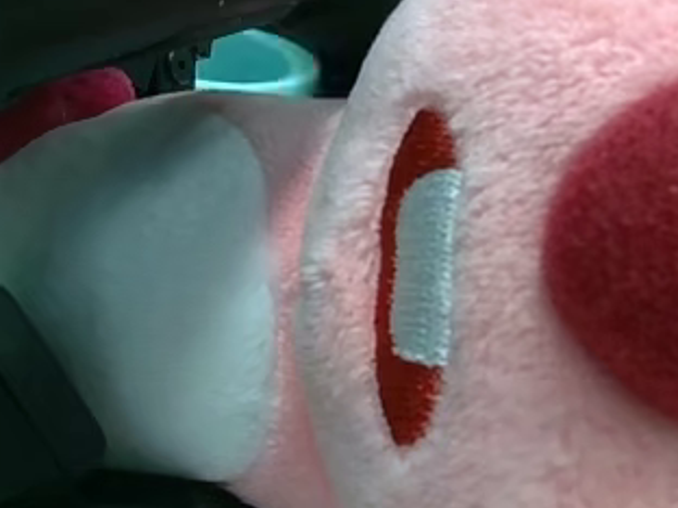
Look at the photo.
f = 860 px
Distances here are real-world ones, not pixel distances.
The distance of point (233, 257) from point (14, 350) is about 2.3 cm.
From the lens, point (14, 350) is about 8.6 cm away.
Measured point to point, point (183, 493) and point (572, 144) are 5.8 cm apart.
